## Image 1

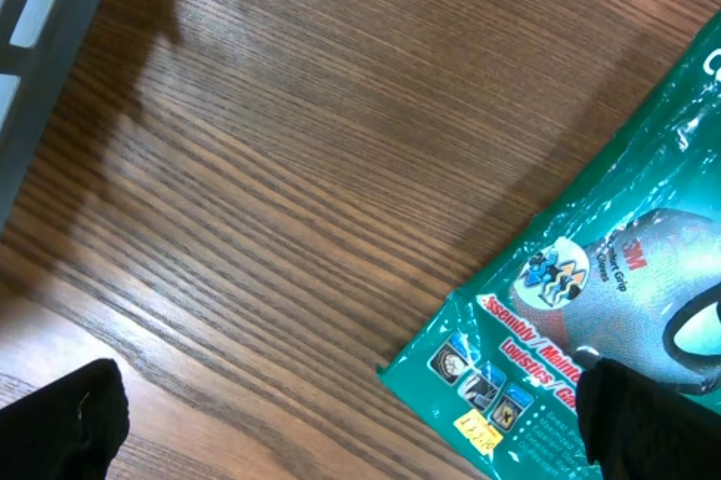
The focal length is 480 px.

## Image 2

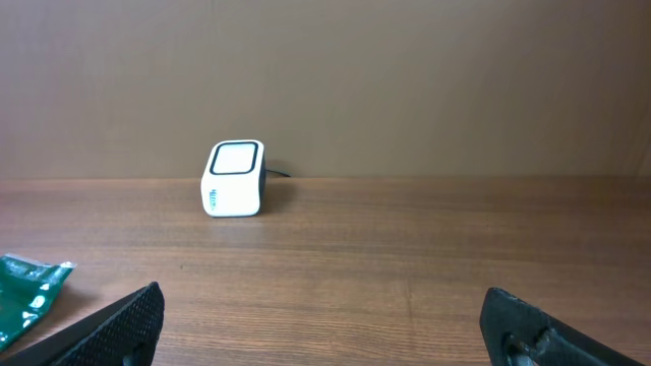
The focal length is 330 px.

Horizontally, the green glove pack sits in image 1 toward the right.
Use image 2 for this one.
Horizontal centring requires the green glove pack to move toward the right.
